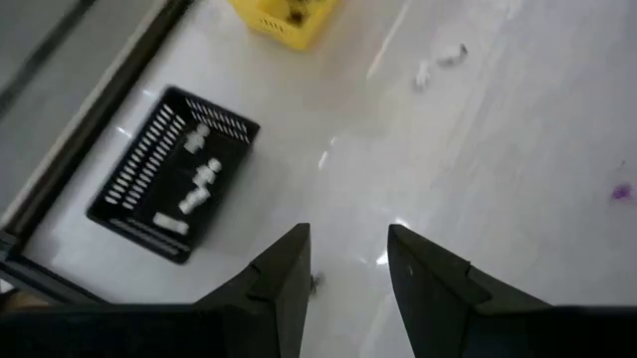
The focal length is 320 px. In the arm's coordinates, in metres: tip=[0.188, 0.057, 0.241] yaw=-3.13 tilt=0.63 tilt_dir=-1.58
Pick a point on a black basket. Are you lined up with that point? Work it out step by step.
Black basket: at (174, 173)
Going straight down, the gripper lands at: (329, 262)
Error right in the picture ≈ -0.175 m
Error up in the picture ≈ 0.098 m
Picture right, in the arm's axes = (cos(yaw), sin(yaw)) = (cos(-3.13), sin(-3.13)) = (-1.000, -0.012)
Picture up, in the arm's axes = (-sin(yaw), cos(yaw)) = (0.012, -1.000)
Move = error right × picture right + error up × picture up = -0.175 × (-1.000, -0.012) + 0.098 × (0.012, -1.000) = (0.176, -0.096) m
New position = tip + move = (0.188, 0.057) + (0.176, -0.096) = (0.364, -0.039) m
Distance to move = √(0.176² + (-0.096)²) = 0.200 m
Lined up (within 0.02 m)? 0.200 ≥ 0.02, so no
